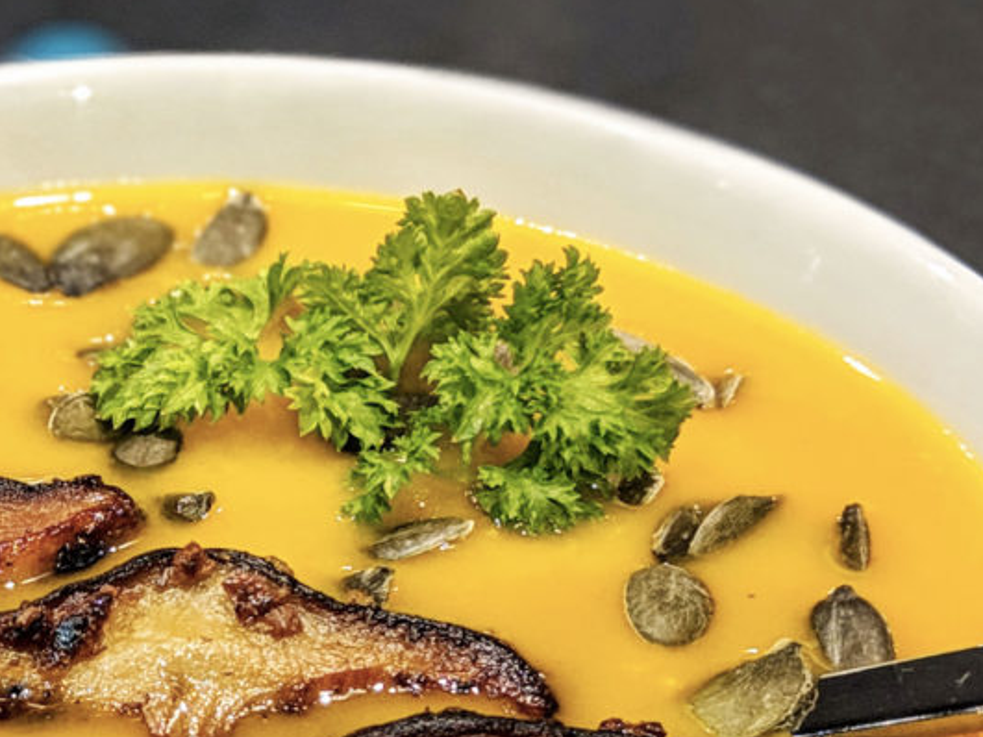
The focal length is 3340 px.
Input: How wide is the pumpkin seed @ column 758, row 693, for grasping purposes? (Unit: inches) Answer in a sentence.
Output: Side to side, the width of the pumpkin seed @ column 758, row 693 is about 0.3in.
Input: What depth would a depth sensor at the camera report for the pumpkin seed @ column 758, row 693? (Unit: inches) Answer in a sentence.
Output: The depth of the pumpkin seed @ column 758, row 693 is 12.0in.
